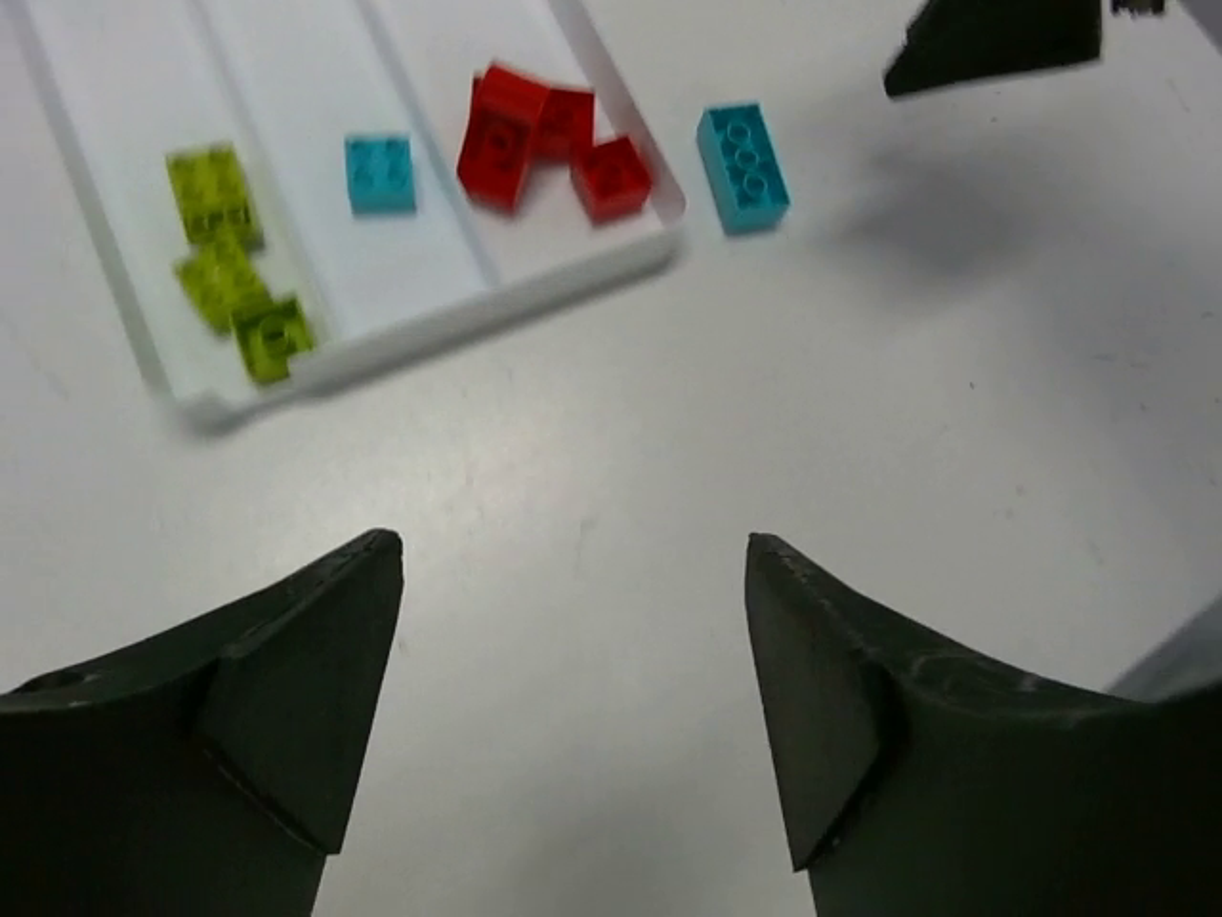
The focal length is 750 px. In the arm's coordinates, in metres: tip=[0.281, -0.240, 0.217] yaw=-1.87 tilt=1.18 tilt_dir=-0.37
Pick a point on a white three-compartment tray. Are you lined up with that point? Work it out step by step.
White three-compartment tray: at (142, 81)
Going straight down, the gripper lands at: (510, 626)
Gap right in the picture ≈ -0.198 m
Gap up in the picture ≈ 0.266 m
Picture right, in the arm's axes = (cos(yaw), sin(yaw)) = (cos(-1.87), sin(-1.87)) = (-0.295, -0.956)
Picture up, in the arm's axes = (-sin(yaw), cos(yaw)) = (0.956, -0.295)
Move = gap right × picture right + gap up × picture up = -0.198 × (-0.295, -0.956) + 0.266 × (0.956, -0.295) = (0.313, 0.111) m
Goal = tip + move = (0.281, -0.240) + (0.313, 0.111) = (0.594, -0.129) m
Length of the move = √(0.313² + 0.111²) = 0.332 m
Lined up (within 0.02 m)? 0.332 ≥ 0.02, so no
